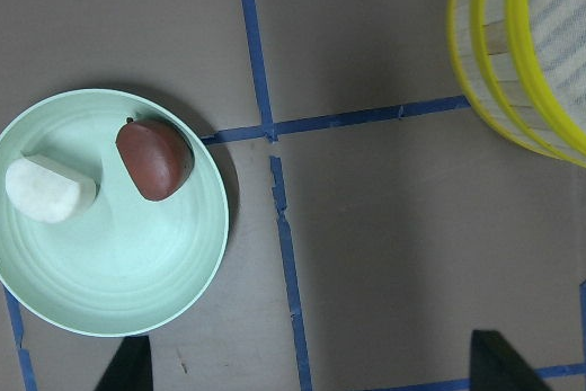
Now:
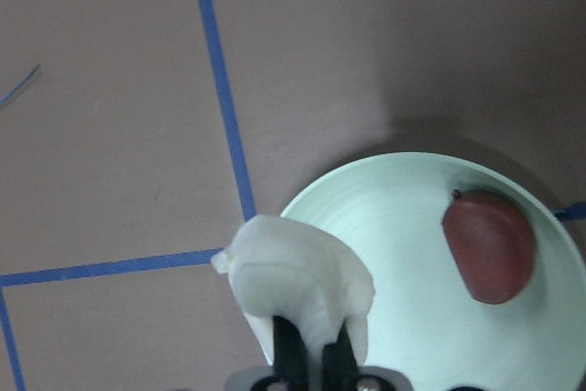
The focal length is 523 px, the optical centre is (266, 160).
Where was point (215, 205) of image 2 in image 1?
out of view
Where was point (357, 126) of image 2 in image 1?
[65, 68]
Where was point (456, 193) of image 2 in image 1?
[129, 119]
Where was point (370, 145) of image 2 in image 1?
[75, 84]
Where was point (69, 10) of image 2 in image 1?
out of view
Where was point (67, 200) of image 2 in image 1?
out of view
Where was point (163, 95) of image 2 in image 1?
out of view
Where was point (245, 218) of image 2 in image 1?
out of view
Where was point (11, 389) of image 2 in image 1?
out of view
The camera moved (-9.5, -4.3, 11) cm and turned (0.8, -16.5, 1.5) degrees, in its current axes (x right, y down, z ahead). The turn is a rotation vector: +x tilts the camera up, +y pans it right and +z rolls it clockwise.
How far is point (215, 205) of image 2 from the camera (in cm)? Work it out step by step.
In image 1: out of view, so can't triangulate
Estimated depth ≈ 37.3 cm
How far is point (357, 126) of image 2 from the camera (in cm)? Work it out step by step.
In image 1: (65, 68)
Lens distortion: small
With the camera's turn undone = (65, 68) rotated by (-0.8, 16.5, -1.5) degrees = (223, 84)
Disparity in x = 223 - 357 = -134 px
Pixels from centre = 223 - 266 = -43 px
Depth = (focal length · move right - pixels from centre · move ahead) / disparity = (523 · (-9.5) - (-43) · 11) / (-134) = (-4968.5 - (-473)) / (-134) = -4495.5 / (-134) = 33.5 cm
